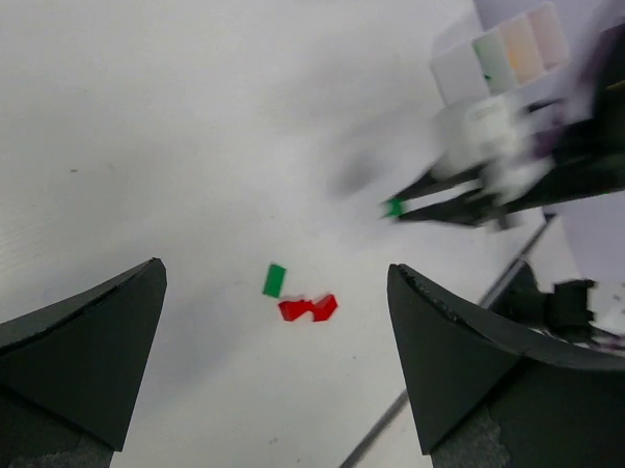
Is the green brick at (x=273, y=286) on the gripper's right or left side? left
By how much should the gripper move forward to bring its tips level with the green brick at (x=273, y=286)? 5.1 in
